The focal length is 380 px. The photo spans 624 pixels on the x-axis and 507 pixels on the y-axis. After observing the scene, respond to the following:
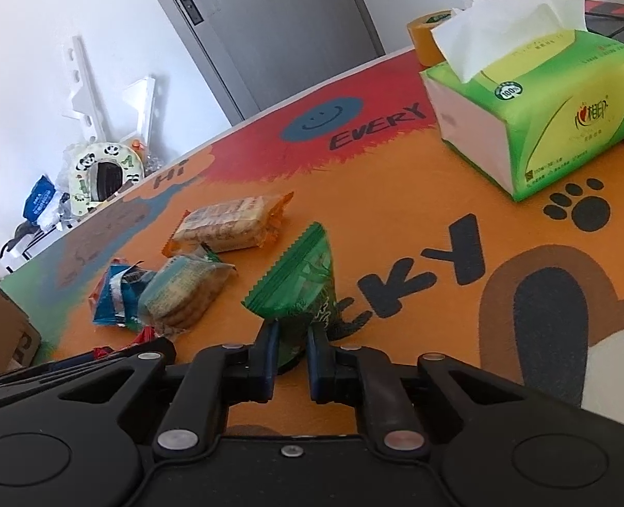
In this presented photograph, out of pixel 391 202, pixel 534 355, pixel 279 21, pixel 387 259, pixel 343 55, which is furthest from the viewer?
pixel 343 55

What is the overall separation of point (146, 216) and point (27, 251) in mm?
2039

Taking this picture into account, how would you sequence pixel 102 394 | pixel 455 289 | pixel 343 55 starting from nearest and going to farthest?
pixel 102 394 → pixel 455 289 → pixel 343 55

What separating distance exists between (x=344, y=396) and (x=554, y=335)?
0.325 ft

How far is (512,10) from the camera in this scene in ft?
0.559

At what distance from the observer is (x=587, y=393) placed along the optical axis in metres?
0.111

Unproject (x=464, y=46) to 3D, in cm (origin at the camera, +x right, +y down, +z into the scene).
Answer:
(8.9, -11.7, 18.6)

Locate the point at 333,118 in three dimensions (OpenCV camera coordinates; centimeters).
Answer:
(2.3, -13.7, 38.0)

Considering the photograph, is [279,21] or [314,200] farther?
[279,21]

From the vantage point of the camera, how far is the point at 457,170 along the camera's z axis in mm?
237

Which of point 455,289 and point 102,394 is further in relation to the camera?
point 455,289

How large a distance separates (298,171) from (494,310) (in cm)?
21.3

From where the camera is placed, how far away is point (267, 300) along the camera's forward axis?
0.128m

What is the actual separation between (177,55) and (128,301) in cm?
168.6

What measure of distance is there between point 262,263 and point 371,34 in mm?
1797

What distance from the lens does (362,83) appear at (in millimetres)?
423

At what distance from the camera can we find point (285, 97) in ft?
5.831

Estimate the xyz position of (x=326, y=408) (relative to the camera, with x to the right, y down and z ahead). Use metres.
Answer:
(0.007, 0.067, 0.159)

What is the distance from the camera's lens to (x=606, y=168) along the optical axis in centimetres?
17.7

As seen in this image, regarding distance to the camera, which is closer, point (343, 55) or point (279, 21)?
point (279, 21)

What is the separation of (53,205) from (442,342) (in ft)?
6.990

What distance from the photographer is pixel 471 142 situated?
0.692 ft

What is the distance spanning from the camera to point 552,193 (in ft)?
0.612
